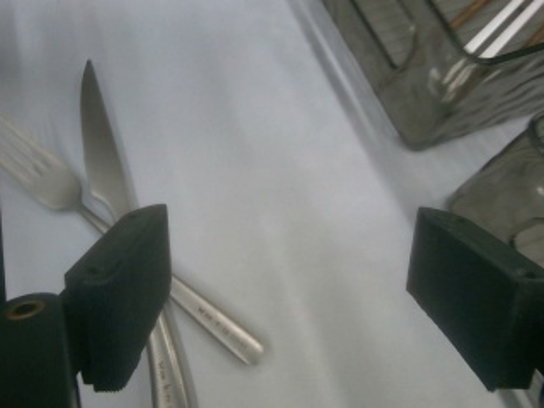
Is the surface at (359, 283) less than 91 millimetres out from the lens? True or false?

false

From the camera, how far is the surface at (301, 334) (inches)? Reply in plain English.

The z-distance from the camera to the surface at (301, 334) is 7.3 inches.

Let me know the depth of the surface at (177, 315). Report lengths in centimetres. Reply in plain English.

Looking through the camera, the surface at (177, 315) is about 18.6 centimetres away.

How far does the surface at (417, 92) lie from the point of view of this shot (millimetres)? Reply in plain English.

The estimated depth of the surface at (417, 92) from the camera is 195 millimetres.

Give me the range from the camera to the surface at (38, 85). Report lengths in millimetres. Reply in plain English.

The camera sees the surface at (38, 85) at a depth of 235 millimetres.

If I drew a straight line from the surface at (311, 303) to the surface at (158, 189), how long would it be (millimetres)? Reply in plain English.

The real-world distance between the surface at (311, 303) and the surface at (158, 189) is approximately 106 millimetres.

